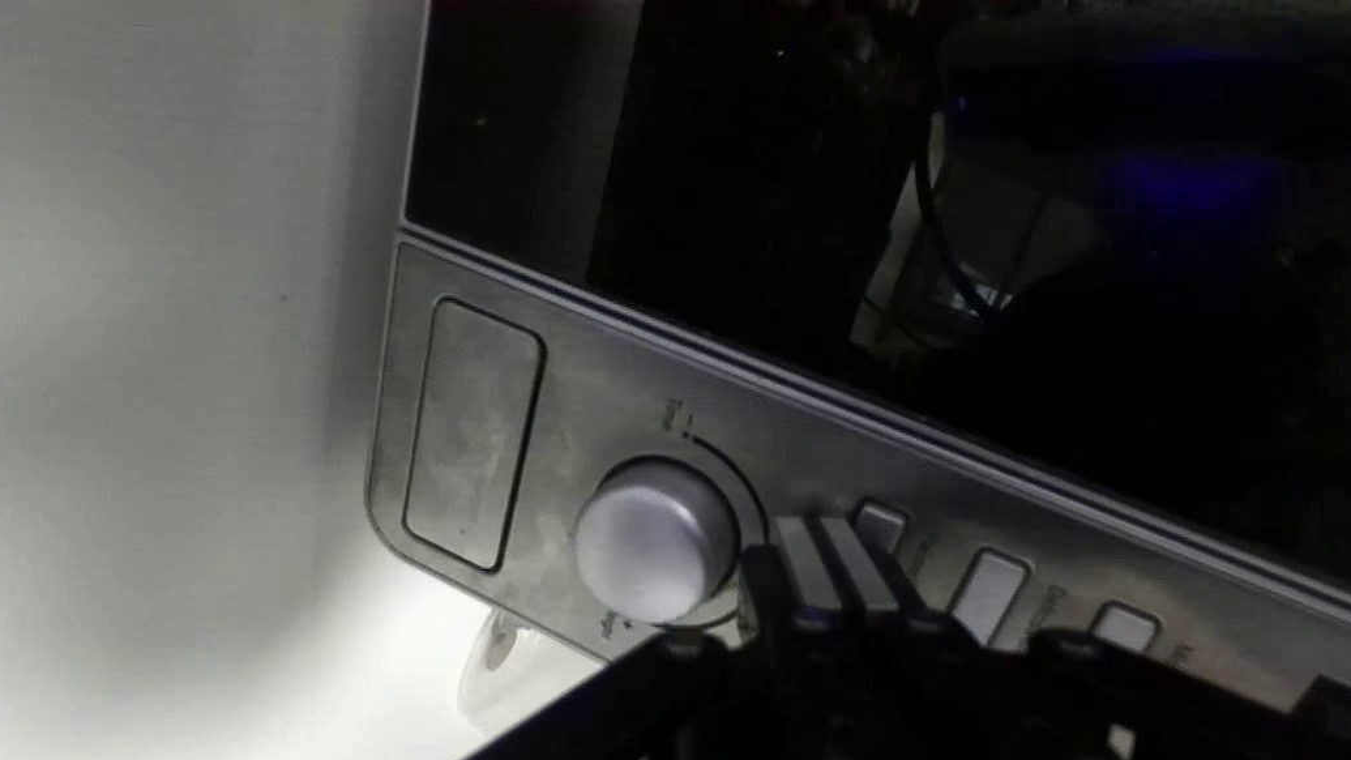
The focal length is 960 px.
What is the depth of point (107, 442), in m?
0.167
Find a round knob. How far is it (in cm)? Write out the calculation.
Location: (655, 542)
Opposite edges: (612, 609), (700, 476)
Span in the image = sqrt((700 - 612)^2 + (609 - 476)^2) = 159 px
Physical span: about 3.3 cm
Depth = focal length * physical span / span in the image = 960 * 3.3 / 159 = 19.9 cm
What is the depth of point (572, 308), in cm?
18.5
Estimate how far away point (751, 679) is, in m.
0.124
